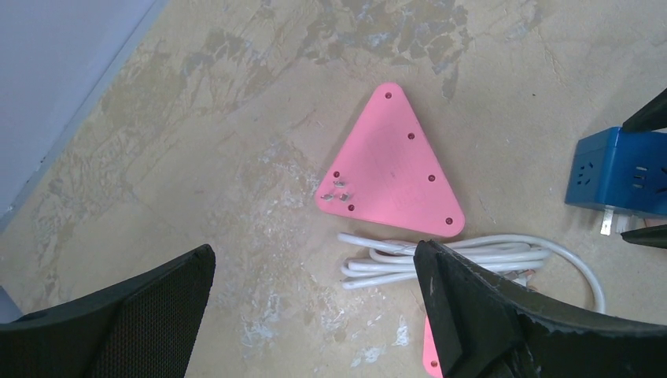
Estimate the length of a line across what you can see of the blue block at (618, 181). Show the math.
Actual size ~ 5.8 cm
Opposite edges: (615, 211), (625, 132)
Size in pixels = sqrt((625 - 615)**2 + (211 - 132)**2) = 80 px
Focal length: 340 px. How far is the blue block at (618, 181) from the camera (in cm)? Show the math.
Distance = focal length * actual size / size in pixels = 340 * 5.8 / 80 = 24.6 cm
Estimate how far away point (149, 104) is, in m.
0.403
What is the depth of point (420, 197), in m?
0.298
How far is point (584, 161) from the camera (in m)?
0.279
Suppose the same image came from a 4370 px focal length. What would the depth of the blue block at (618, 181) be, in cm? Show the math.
Distance = focal length * actual size / size in pixels = 4370 * 5.8 / 80 = 316.8 cm
